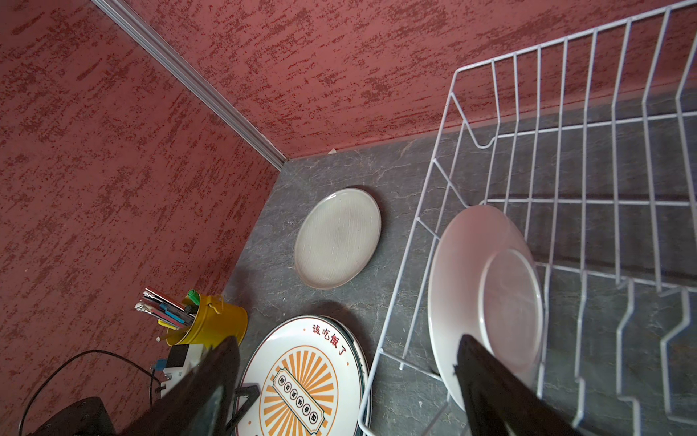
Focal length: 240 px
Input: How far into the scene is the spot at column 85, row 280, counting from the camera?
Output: 48.8 cm
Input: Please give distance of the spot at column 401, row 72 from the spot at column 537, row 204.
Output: 29.3 cm
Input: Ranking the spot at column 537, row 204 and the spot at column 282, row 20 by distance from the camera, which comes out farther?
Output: The spot at column 282, row 20
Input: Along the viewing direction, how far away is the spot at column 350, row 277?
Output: 42.0 cm
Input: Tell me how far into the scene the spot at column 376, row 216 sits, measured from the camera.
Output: 44.9 cm
